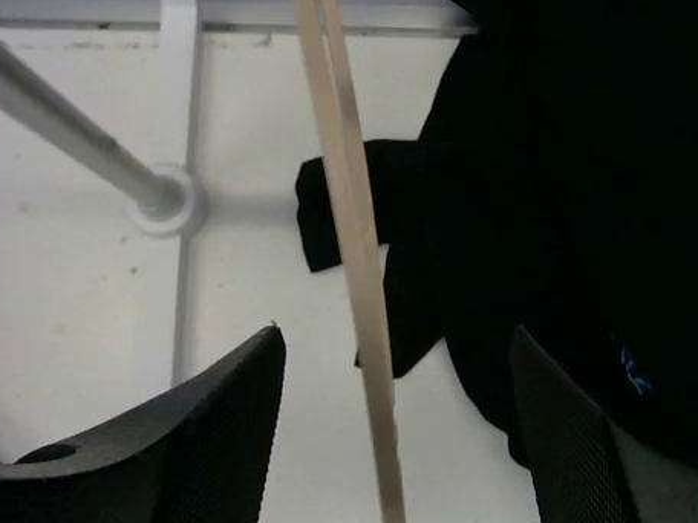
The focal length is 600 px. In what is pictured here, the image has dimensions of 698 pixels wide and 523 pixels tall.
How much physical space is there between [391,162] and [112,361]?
0.874ft

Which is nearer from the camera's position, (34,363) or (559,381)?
(559,381)

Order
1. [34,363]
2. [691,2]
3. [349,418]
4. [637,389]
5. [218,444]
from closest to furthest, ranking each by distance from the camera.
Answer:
[218,444] < [691,2] < [637,389] < [349,418] < [34,363]

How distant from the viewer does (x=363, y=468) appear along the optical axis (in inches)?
17.74

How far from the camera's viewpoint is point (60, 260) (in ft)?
1.664

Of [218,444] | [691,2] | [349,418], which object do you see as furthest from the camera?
[349,418]

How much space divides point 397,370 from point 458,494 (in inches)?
3.97

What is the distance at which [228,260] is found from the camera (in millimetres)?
491

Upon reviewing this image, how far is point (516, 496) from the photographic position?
434 mm

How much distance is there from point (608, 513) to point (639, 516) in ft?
0.035

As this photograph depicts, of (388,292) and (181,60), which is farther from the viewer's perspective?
(181,60)

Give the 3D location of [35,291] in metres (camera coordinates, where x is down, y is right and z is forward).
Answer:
(0.024, -0.250, 0.505)

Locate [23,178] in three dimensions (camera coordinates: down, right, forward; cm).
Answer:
(-7.0, -27.1, 52.4)

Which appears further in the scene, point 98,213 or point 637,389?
point 98,213

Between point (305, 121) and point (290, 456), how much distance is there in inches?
10.53

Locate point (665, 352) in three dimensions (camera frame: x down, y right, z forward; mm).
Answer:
(48, 165, 301)

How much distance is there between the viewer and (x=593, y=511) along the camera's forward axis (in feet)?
0.266

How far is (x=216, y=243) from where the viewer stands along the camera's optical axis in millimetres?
494

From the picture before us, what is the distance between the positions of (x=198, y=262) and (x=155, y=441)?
1.389 ft

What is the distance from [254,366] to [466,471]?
1.202 feet

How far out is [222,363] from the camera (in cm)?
11.5

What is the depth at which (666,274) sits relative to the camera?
28.9 cm

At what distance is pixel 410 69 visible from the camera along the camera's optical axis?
1.654ft
